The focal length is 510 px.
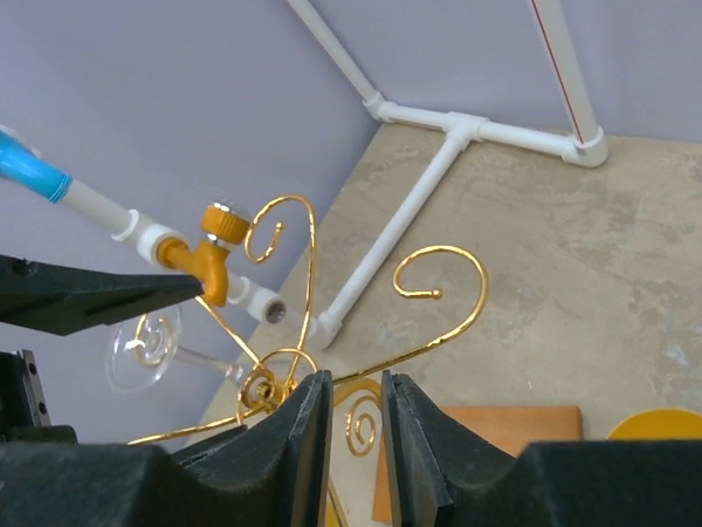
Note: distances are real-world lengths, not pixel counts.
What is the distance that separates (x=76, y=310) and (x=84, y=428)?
1.806 ft

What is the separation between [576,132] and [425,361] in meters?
0.312

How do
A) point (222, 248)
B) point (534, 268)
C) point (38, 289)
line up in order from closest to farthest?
point (38, 289)
point (222, 248)
point (534, 268)

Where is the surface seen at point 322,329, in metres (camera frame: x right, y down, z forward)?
(-0.037, 0.087, 0.672)

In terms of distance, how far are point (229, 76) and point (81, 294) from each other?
1.783 ft

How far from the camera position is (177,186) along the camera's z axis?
683 millimetres

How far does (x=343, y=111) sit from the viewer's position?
2.743ft

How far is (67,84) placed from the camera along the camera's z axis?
1.858 ft

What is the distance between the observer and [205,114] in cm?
68.3

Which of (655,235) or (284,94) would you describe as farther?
(284,94)

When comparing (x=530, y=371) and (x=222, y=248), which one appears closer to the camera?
(x=222, y=248)

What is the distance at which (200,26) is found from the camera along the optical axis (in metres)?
0.648

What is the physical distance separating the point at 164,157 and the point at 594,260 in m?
0.537

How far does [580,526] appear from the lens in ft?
0.097

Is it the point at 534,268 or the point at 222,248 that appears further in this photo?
the point at 534,268

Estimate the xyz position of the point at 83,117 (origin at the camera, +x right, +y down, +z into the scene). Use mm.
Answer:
(-305, -166, 587)

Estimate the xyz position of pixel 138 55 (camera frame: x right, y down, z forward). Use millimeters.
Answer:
(-250, -245, 607)

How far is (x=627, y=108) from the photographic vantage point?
56.5 cm

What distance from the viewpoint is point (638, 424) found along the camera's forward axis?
1.042 feet

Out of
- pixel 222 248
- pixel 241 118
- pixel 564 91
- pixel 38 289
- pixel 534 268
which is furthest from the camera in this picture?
pixel 241 118

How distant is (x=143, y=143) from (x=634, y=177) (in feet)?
1.927

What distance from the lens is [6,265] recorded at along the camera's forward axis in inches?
7.94

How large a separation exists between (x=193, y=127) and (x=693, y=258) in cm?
60.4
